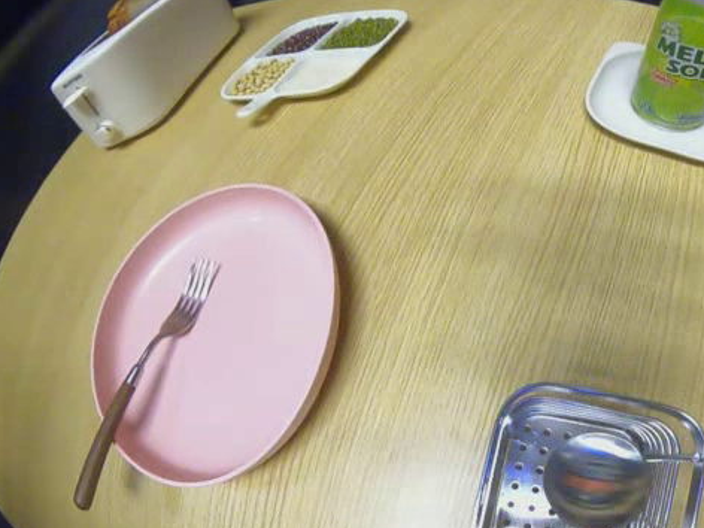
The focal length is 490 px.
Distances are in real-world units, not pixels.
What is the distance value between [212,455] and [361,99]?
30.9cm

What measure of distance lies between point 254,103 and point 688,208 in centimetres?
35.7

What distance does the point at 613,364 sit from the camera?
0.227m

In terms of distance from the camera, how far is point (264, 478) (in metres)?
0.261

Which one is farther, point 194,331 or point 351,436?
point 194,331

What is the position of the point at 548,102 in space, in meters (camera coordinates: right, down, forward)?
(0.130, -0.147, 0.337)

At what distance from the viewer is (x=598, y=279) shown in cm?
25.4

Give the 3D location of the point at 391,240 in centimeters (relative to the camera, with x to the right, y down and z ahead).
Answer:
(2.4, -1.6, 30.7)

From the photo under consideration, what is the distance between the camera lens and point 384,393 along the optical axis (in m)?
0.260

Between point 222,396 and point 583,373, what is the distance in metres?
0.219

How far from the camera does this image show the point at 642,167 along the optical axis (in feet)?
0.932

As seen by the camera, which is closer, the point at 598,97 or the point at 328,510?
the point at 328,510

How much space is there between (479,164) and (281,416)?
21.8cm

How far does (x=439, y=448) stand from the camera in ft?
0.773

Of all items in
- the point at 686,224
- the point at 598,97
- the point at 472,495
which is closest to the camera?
the point at 472,495

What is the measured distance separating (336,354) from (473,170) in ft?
0.524

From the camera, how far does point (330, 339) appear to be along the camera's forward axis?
0.867ft

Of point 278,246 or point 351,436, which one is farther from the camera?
point 278,246

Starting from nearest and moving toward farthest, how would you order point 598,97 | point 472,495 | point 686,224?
point 472,495
point 686,224
point 598,97

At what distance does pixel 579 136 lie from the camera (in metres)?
0.312

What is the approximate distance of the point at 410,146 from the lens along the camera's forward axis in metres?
0.344

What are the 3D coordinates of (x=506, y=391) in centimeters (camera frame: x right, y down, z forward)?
(8.0, 7.7, 23.9)

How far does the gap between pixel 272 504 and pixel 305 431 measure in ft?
0.176
